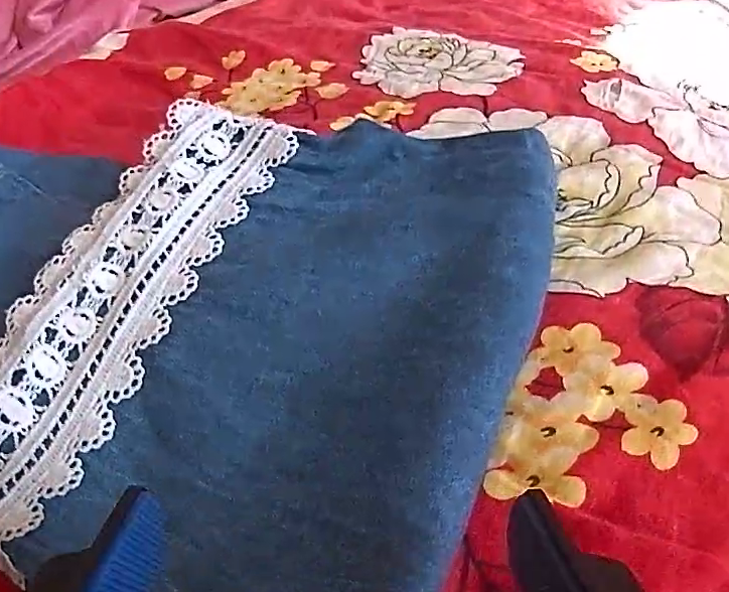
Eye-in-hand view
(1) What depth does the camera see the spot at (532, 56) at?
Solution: 38.0 centimeters.
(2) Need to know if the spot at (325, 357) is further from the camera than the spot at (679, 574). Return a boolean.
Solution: True
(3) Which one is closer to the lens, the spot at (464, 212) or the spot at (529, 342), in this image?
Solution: The spot at (529, 342).
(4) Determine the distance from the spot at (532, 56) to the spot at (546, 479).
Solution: 30.9 centimeters.
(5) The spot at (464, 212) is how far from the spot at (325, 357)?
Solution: 7.6 centimeters.
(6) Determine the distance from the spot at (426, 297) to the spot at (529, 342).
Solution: 3.5 centimeters.
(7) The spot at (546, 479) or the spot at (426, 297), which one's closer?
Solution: The spot at (546, 479).
